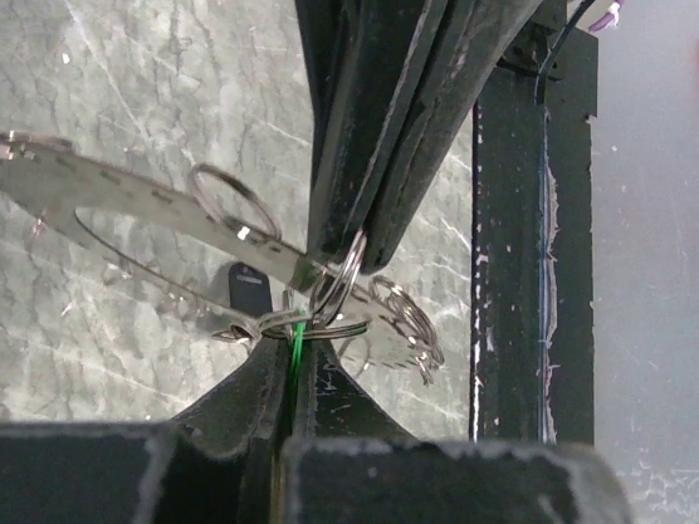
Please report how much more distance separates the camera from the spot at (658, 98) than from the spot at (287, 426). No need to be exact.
40 cm.
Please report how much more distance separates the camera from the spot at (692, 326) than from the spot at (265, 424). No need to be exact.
41 cm.
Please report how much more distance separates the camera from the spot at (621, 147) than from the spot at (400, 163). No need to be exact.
37 cm.
